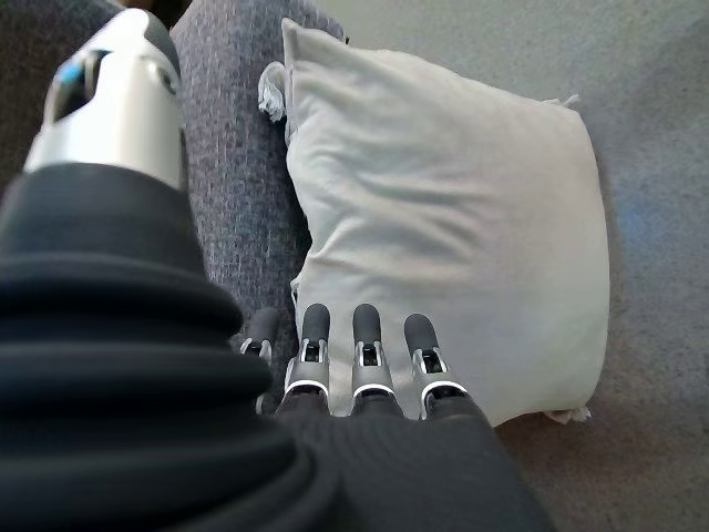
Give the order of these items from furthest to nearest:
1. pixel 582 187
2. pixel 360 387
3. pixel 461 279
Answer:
pixel 582 187 → pixel 461 279 → pixel 360 387

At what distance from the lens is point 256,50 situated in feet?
1.059

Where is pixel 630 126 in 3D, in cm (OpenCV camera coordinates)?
(34.9, -13.8, 40.8)

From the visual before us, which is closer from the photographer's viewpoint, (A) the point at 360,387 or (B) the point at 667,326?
(A) the point at 360,387

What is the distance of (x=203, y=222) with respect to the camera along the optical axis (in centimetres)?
32.1

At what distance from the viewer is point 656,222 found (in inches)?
15.33

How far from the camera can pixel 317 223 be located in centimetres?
28.2

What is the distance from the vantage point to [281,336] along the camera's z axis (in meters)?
0.312

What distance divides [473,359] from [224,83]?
12.72 inches

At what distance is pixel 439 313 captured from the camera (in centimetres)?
25.7

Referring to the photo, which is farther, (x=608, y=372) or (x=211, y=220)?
(x=608, y=372)

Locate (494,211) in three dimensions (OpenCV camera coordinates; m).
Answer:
(0.130, -0.028, 0.276)

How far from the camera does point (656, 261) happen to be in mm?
388

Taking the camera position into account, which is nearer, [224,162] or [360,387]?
[360,387]

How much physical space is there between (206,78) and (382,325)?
0.290 metres

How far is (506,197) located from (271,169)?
20.4 cm

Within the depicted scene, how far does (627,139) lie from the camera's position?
40.9 cm

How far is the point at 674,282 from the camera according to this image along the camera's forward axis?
0.378 meters

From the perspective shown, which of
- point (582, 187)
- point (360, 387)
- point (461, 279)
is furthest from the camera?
point (582, 187)

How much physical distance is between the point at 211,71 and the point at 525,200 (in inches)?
12.30

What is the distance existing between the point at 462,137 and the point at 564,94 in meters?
0.286

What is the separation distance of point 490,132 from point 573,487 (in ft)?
1.466

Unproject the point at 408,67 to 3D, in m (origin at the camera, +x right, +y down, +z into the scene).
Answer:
(0.065, -0.150, 0.291)
